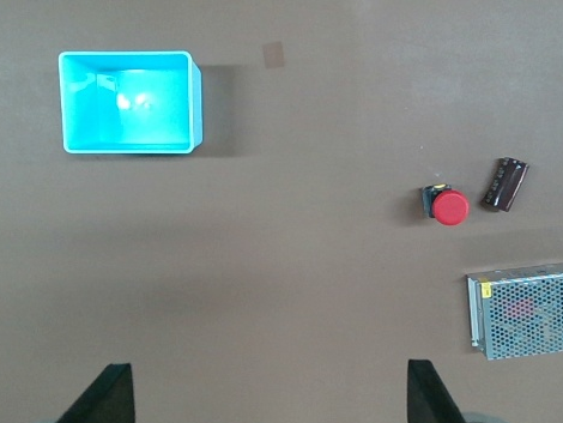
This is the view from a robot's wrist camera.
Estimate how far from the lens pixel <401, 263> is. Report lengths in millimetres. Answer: 583 millimetres
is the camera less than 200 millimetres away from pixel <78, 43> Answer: No
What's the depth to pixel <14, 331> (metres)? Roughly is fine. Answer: 0.63 metres
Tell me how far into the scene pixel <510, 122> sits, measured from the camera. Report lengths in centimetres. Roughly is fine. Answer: 55 centimetres
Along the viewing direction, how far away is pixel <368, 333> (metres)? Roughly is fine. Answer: 0.60 metres
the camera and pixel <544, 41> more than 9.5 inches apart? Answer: Yes
